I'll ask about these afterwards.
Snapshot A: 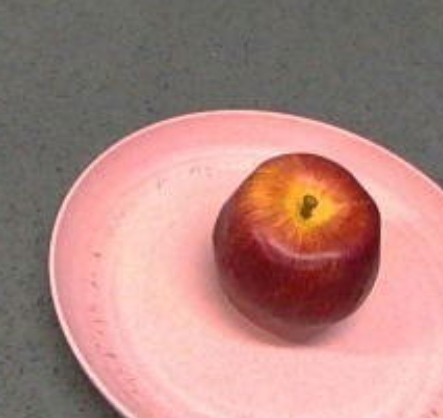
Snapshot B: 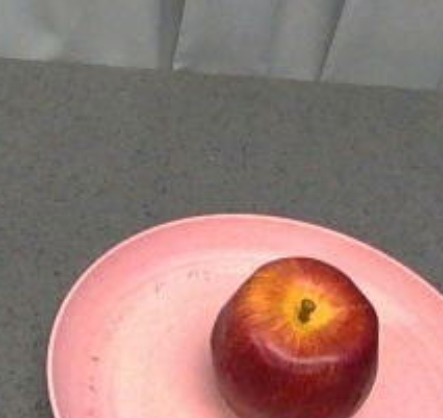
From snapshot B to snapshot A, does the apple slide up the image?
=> Yes.
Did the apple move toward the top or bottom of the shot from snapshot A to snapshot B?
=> Bottom.
